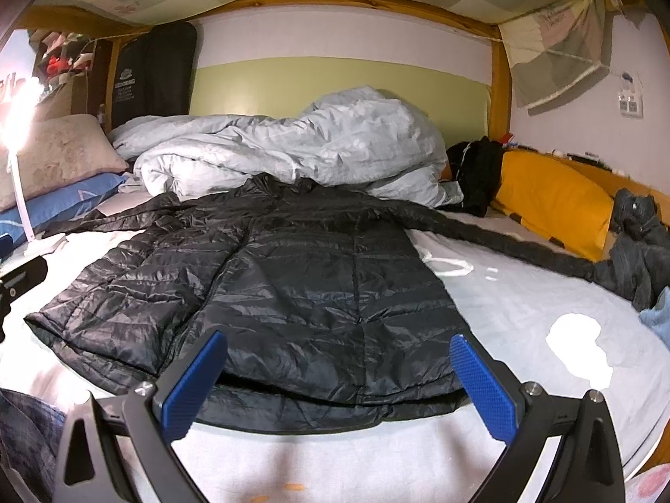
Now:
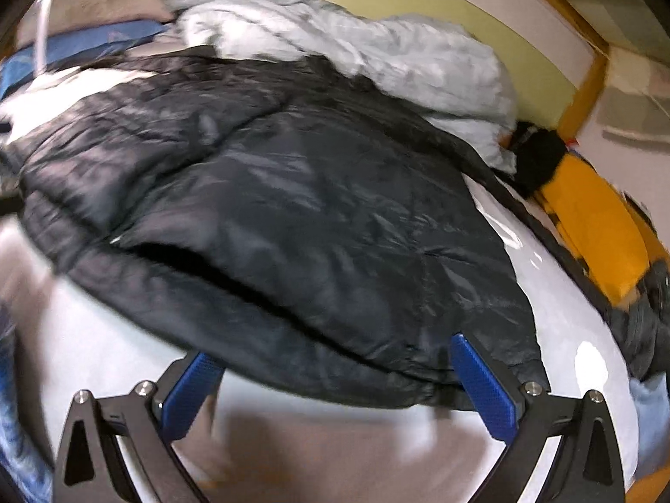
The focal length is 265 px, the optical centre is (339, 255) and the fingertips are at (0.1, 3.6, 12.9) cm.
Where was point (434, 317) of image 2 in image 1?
[375, 363]
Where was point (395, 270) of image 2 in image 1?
[337, 343]
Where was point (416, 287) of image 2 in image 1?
[356, 349]
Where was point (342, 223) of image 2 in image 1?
[301, 325]
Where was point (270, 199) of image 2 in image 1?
[249, 327]
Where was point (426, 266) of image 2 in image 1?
[365, 332]
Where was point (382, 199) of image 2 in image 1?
[330, 294]
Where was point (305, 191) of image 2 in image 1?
[271, 311]
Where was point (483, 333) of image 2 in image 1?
[419, 360]
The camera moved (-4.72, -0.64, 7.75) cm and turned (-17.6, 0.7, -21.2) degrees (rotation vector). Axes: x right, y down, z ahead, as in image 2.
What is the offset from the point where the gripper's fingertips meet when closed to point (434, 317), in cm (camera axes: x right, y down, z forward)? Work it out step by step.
Match in image 1: (375, 363)
Lens distortion: too large to triangulate
Depth ≈ 13.7 cm
Right of the camera ≈ 5.3 cm
Down from the camera ≈ 3.4 cm
Offset = (right, down, depth) - fingertips = (5.3, 3.4, 13.7) - (0.1, 3.6, 12.9) = (5.2, -0.2, 0.8) cm
Would the fingertips close on that exact spot? no
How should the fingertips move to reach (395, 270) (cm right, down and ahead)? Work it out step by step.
Match in image 1: (337, 343)
Lens distortion: small
With the camera's turn undone = (337, 343) rotated by (17.6, -0.7, 21.2) degrees = (318, 254)
Shift in x = 318 - 395 = -77 px
Pixels from centre = 318 - 339 = -21 px
Depth = (focal length · move right - pixels from centre · move ahead) / shift = (265 · (-4.72) - (-21) · 7.75) / (-77) = (-1250.8 - (-162.75)) / (-77) = -1088.05 / (-77) = 14.1 cm
Right of the camera = (x - centre x) · depth / focal length = (395 - 339) · 14.1 / 265 = 3.0 cm
Down from the camera = (y - centre y) · depth / focal length = (270 - 255) · 14.1 / 265 = 0.8 cm
Offset = (right, down, depth) - fingertips = (3.0, 0.8, 14.1) - (0.1, 3.6, 12.9) = (2.9, -2.8, 1.2) cm
Would the fingertips close on that exact spot? no
